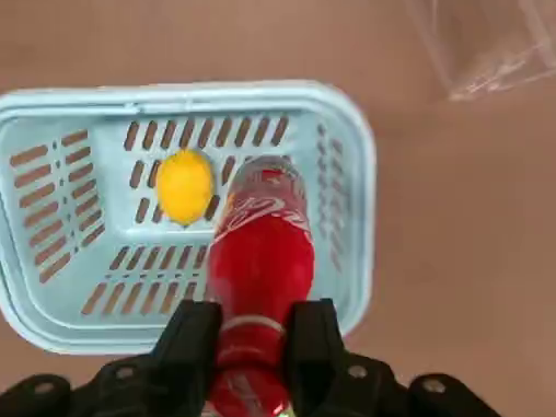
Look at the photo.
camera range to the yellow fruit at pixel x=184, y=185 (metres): 0.459
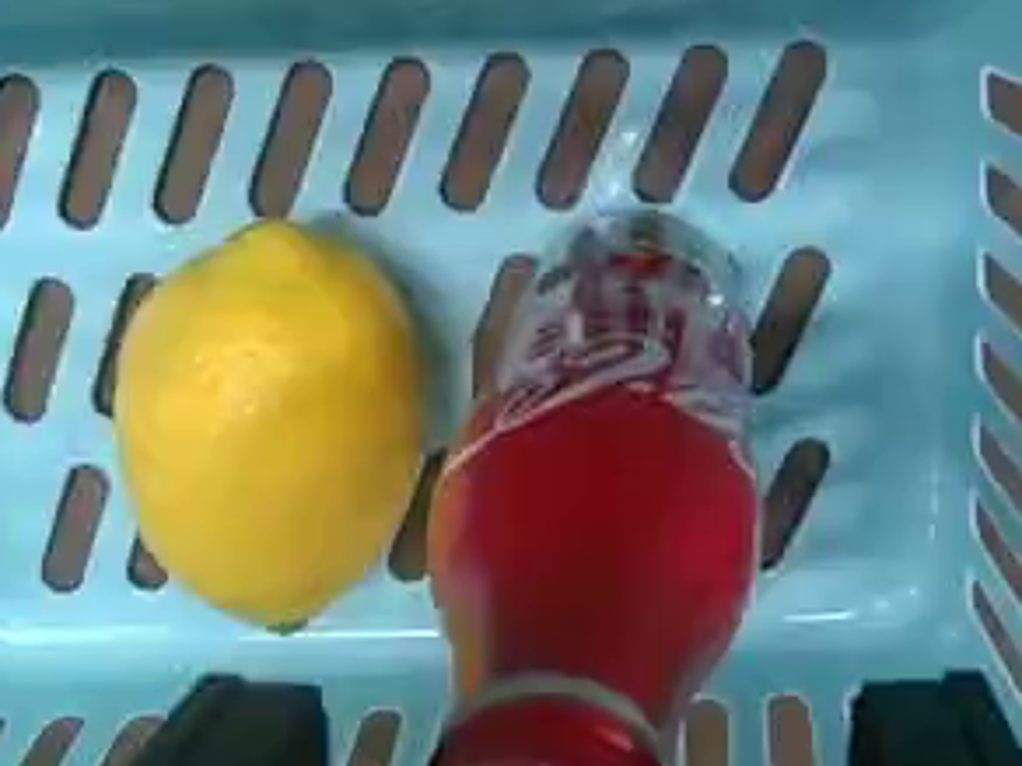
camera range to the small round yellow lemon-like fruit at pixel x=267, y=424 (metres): 0.265
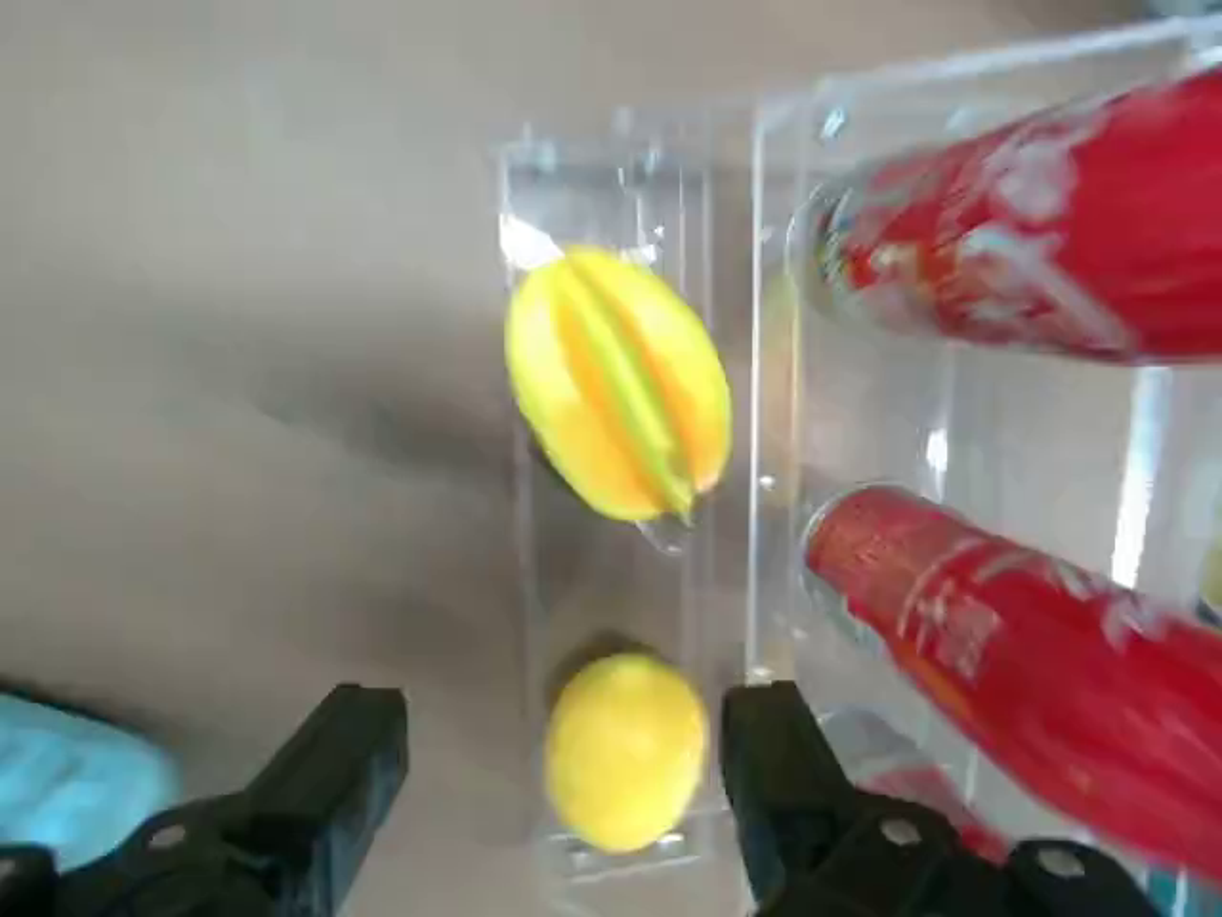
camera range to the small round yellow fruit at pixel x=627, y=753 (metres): 0.286
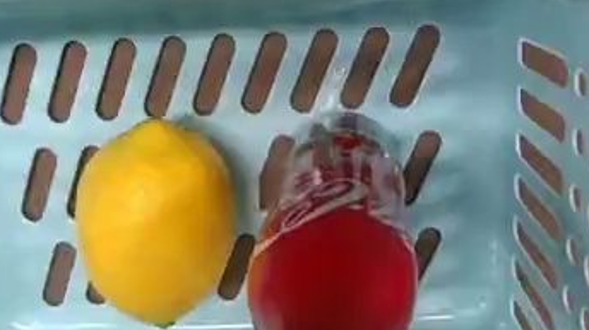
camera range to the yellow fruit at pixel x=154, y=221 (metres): 0.253
